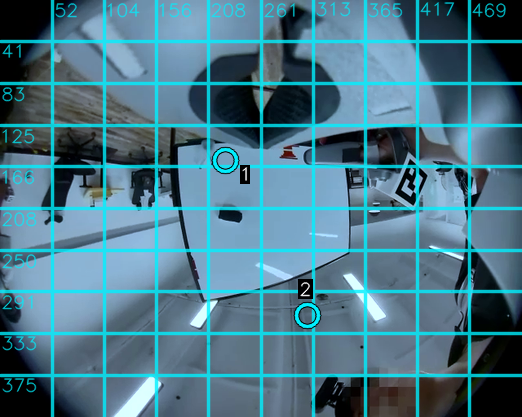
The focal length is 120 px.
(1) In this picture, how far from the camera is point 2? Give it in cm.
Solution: 206 cm
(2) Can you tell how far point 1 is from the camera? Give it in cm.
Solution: 62 cm
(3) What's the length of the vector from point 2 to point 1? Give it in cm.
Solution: 315 cm
